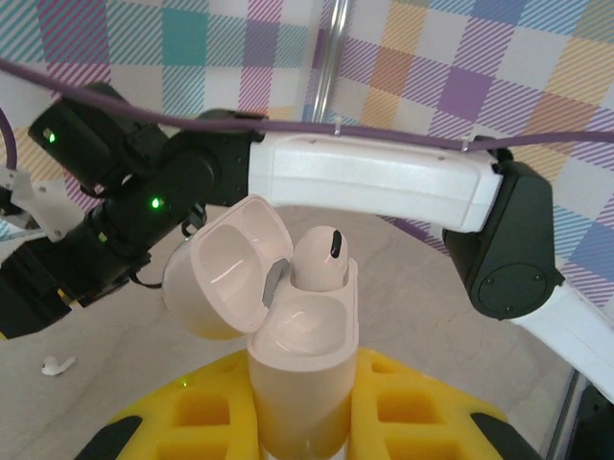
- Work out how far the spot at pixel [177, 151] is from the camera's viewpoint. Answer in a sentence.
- The spot at pixel [177, 151] sits about 26.1 cm away.
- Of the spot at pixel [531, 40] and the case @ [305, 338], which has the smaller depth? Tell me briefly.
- The case @ [305, 338].
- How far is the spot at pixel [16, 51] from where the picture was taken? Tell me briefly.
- Maybe 49.4 cm.
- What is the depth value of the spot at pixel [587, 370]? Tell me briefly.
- 34.4 cm.
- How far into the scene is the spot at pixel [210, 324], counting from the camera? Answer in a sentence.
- That's 6.7 cm.
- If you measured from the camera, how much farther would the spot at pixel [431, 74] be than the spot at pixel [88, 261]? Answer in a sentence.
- The spot at pixel [431, 74] is 47.5 cm farther back.
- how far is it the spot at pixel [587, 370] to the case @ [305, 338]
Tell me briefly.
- ~39.5 cm
